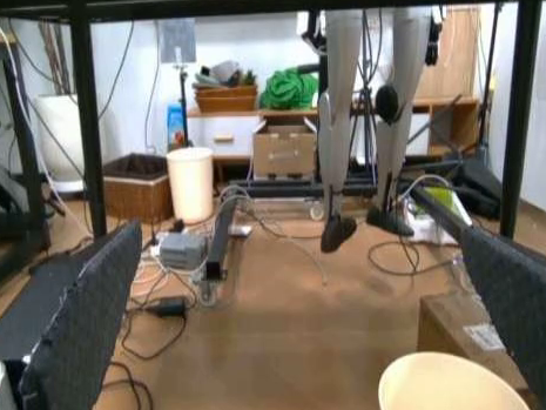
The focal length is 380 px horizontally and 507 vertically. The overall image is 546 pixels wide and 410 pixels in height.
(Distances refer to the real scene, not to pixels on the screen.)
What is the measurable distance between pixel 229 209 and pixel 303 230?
1.321 ft

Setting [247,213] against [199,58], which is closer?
[247,213]

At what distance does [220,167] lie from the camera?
2.52m

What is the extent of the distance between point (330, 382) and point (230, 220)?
0.74 meters

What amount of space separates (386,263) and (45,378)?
162.9 cm

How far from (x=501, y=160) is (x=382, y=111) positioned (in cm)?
126.1

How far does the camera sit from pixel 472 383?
0.66 meters

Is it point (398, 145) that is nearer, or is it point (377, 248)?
point (398, 145)

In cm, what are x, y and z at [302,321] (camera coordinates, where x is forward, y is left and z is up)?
(127.1, -10.0, -29.3)

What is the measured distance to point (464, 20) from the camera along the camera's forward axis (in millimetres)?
2234

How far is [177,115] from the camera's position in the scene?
2.49 m

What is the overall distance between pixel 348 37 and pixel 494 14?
157.9cm

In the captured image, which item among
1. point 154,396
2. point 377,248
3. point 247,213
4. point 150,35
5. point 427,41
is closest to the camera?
point 154,396

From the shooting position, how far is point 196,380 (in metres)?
1.05

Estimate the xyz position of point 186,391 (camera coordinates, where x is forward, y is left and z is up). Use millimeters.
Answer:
(1011, 236, -380)

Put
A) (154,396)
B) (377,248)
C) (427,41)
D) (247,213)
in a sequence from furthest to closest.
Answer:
(247,213) > (377,248) > (427,41) > (154,396)

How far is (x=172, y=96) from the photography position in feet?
8.66

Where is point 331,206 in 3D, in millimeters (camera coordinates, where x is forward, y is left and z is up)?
(1271, -196, -3)

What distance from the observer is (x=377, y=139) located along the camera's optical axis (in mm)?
1342

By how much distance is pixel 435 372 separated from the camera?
68.5cm

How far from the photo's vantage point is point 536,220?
194.9 centimetres

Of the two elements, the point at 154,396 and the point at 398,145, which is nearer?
the point at 154,396

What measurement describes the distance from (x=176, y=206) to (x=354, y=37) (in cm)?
124.0
